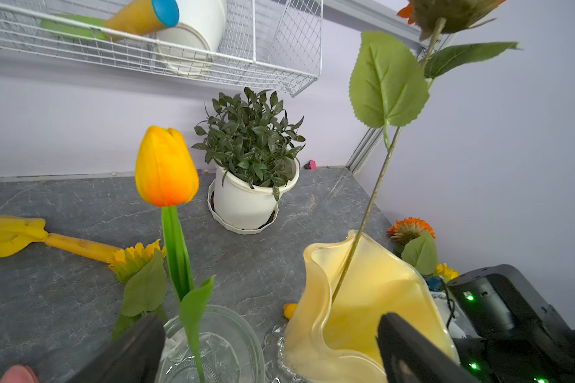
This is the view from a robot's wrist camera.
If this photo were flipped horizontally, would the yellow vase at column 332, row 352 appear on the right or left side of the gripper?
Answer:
left
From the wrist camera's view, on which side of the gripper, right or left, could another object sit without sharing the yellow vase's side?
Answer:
left
